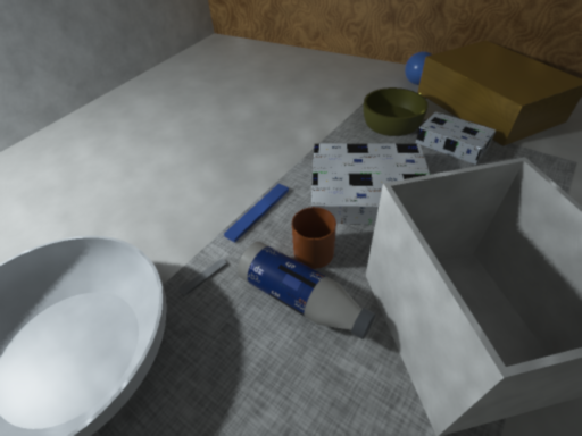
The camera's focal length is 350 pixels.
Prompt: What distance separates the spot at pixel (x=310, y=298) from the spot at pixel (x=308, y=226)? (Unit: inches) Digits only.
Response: 4.8

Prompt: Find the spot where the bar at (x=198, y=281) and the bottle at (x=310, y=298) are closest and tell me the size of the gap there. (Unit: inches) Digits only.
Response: 1.4

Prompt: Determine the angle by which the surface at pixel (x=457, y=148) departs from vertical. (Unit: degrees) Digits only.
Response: 1

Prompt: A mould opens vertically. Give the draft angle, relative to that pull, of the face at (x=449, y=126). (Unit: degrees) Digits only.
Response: 90

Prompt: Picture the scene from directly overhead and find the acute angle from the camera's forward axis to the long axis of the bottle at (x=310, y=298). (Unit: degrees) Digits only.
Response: 52

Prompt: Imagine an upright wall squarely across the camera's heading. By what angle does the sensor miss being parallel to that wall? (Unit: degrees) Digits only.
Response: 47

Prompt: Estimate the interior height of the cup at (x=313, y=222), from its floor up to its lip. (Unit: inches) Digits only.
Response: 2.2

